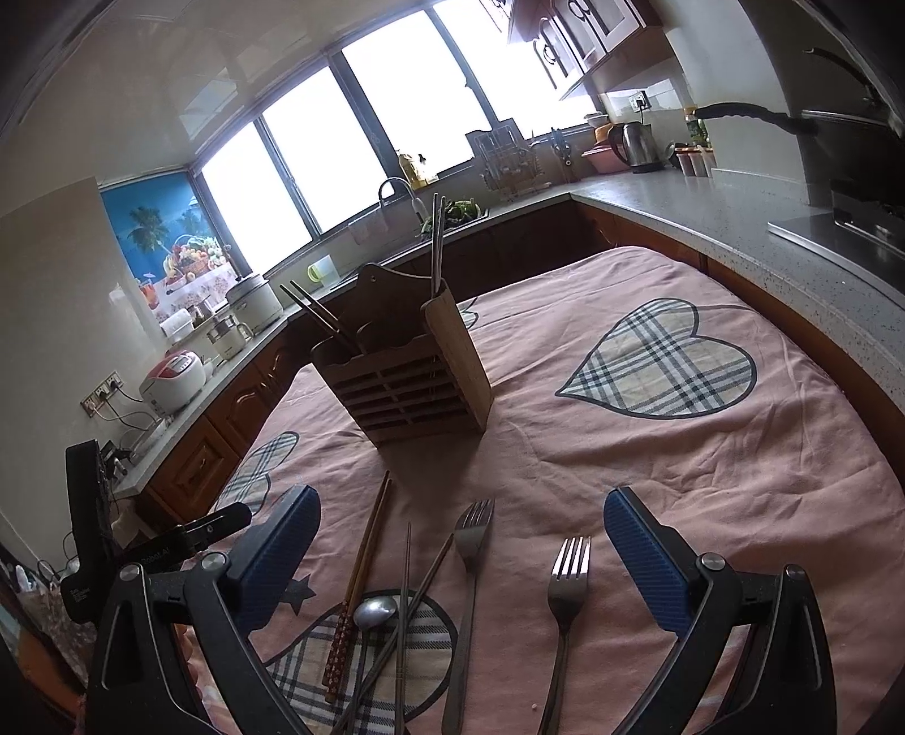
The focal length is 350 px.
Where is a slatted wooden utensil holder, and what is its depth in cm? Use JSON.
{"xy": [416, 379], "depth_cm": 32.2}
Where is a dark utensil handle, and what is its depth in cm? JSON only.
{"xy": [460, 672], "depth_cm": 16.0}
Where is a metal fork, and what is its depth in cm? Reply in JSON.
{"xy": [473, 524], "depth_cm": 25.1}
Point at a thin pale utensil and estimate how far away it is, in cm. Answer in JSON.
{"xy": [388, 649], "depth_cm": 18.6}
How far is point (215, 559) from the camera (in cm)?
6.4
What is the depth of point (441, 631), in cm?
18.9
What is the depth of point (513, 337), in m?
0.474
